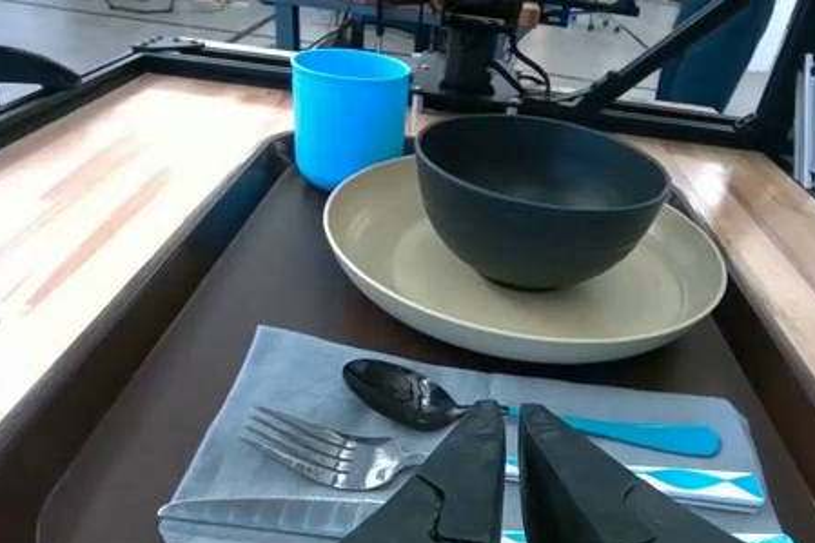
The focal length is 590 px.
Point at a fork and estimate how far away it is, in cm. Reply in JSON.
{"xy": [343, 462], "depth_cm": 24.9}
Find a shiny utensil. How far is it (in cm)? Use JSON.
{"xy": [706, 489], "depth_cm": 24.6}
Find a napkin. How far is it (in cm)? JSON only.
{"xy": [287, 382], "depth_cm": 28.3}
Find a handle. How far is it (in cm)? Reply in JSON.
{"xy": [679, 438], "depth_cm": 27.0}
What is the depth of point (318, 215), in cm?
42.4
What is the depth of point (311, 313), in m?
0.329
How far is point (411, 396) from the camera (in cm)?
26.9
